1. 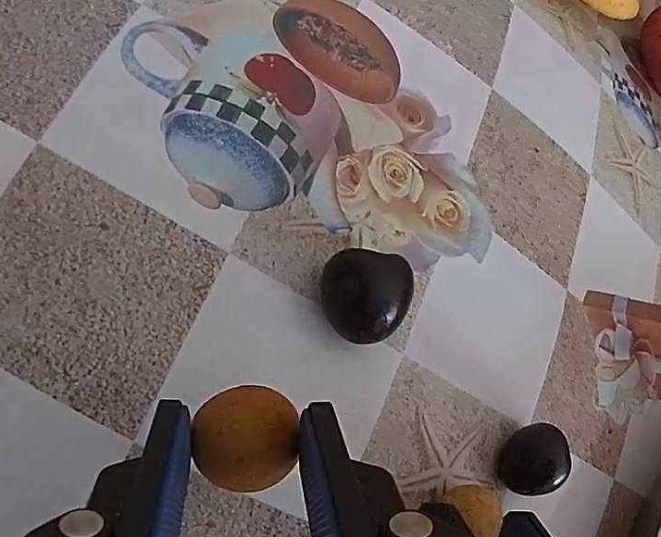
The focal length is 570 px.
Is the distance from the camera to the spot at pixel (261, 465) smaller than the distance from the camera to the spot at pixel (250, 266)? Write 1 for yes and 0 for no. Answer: 1
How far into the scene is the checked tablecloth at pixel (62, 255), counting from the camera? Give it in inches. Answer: 5.7
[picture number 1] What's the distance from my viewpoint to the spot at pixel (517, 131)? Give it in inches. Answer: 9.2
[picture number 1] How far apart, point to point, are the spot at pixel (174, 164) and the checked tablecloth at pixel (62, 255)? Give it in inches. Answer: 1.7
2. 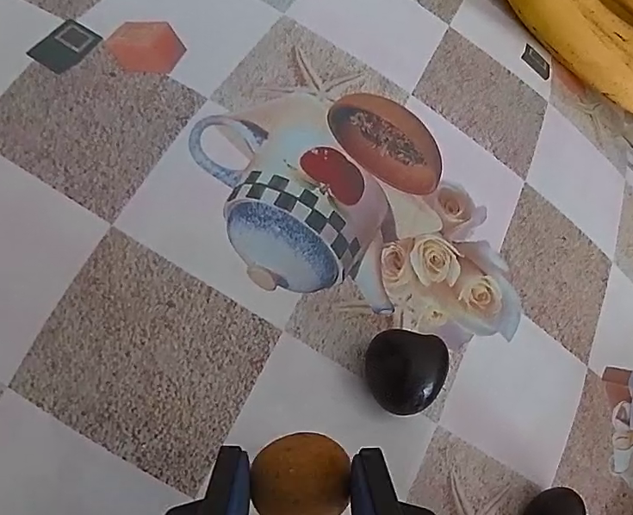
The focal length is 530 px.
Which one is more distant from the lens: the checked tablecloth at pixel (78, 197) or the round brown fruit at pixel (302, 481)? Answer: checked tablecloth
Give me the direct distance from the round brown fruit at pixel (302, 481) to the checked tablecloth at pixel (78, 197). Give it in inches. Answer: 4.5
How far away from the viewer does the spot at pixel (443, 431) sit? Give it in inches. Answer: 7.2
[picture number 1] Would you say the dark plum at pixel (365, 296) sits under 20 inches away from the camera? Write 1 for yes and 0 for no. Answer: 1
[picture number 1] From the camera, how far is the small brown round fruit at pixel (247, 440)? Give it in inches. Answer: 4.8
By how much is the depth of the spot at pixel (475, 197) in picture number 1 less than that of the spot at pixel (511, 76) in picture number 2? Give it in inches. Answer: 1.7
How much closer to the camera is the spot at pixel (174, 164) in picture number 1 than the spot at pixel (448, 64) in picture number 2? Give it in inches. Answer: 3.1
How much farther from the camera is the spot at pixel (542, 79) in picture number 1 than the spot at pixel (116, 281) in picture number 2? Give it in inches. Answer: 3.6
